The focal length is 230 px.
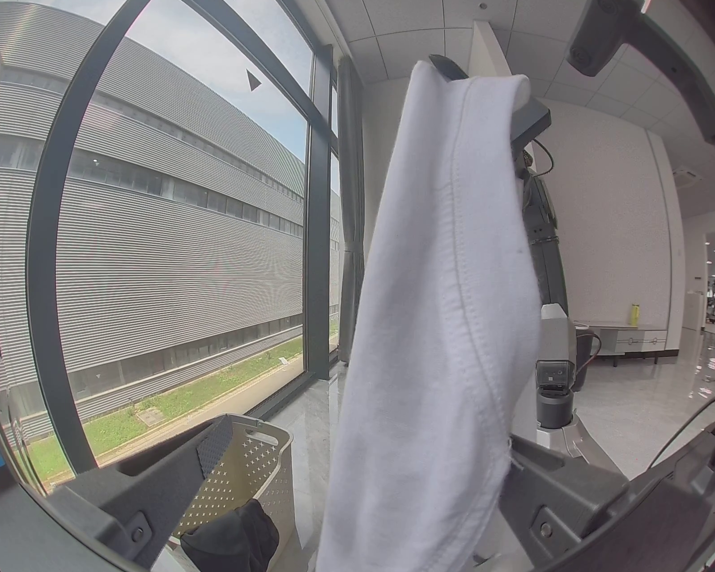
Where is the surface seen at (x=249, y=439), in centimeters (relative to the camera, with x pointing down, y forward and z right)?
(37.7, 46.1, -26.1)

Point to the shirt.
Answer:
[435, 360]

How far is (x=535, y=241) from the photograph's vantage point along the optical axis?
1.175ft

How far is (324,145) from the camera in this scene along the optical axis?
1.568 meters

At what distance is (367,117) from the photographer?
79.43 inches

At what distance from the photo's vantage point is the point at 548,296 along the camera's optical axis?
0.350m

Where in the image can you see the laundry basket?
[251,468]

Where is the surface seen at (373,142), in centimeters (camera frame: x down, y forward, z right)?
(-135.3, 201.2, 16.8)

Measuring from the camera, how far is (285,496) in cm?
40.5

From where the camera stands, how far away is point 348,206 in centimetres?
177.9

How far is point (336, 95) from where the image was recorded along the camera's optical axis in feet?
5.567

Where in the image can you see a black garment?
[230,545]

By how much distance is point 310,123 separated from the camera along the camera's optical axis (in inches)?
57.61
